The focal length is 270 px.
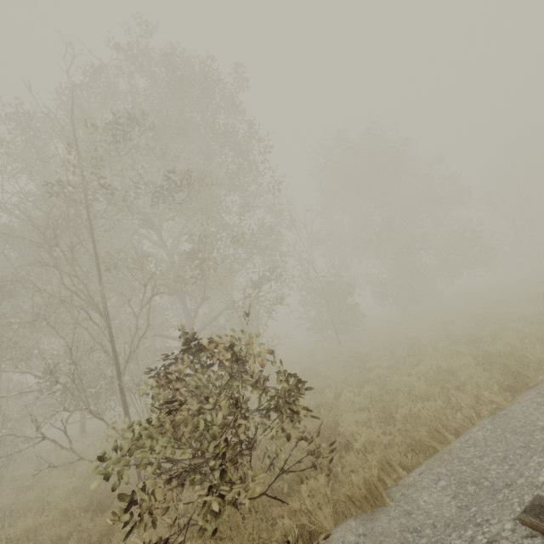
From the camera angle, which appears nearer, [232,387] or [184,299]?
[232,387]

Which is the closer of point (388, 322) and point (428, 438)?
point (428, 438)

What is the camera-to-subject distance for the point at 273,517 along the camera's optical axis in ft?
14.6

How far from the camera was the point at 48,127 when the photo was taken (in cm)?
1255

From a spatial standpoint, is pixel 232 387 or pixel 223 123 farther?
pixel 223 123

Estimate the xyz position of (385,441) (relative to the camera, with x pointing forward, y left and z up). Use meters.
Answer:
(5.04, -2.10, -3.14)

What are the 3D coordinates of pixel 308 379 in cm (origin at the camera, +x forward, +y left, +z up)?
(1223, -162, -484)

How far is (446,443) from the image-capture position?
4.65 meters

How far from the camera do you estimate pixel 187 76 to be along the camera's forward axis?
12.8 metres

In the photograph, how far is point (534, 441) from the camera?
3.70m

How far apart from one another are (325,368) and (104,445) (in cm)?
1001

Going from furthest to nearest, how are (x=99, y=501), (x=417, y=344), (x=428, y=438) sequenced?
(x=417, y=344) > (x=99, y=501) > (x=428, y=438)

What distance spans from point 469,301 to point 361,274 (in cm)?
1179

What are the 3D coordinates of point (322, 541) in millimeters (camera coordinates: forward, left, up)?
(3271, -608, -3246)

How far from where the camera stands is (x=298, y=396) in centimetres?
438

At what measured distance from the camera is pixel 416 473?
12.8 ft

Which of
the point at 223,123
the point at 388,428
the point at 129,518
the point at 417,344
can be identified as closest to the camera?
the point at 129,518

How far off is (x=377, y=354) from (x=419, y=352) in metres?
1.58

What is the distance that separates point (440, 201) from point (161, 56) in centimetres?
2463

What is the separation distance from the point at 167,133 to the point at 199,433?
13.4 metres

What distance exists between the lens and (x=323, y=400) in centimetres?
807

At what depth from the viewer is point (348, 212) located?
32906 mm
